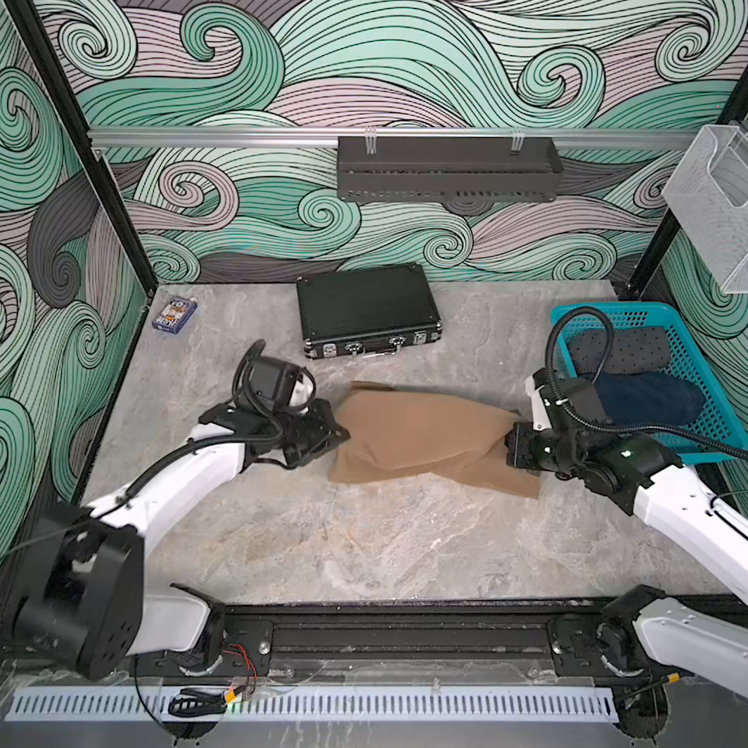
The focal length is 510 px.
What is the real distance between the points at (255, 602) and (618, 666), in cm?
52.2
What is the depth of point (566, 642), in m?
0.752
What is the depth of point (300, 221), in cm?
115.1
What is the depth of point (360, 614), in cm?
80.1
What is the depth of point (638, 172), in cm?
104.9
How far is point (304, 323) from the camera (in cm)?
109.7
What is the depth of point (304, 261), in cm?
121.1
